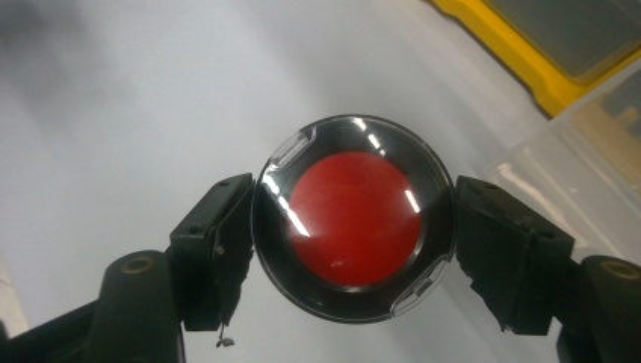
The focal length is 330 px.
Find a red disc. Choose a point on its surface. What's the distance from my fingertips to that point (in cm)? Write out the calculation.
Where the fingertips would meet: pixel (345, 200), depth ≈ 11.2 cm
Red disc: pixel (353, 214), depth ≈ 8.3 cm
Ahead = object depth − fingertip depth = 8.3 − 11.2 = -2.9 cm
Right of the fingertips ≈ -0.1 cm
Down from the fingertips ≈ 0.2 cm
Total distance = √(ahead² + right² + down²) = √((-2.9)² + (-0.1)² + 0.2²) = 2.9 cm
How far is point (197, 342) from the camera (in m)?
0.204
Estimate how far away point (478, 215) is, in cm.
7.9
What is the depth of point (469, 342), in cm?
19.8
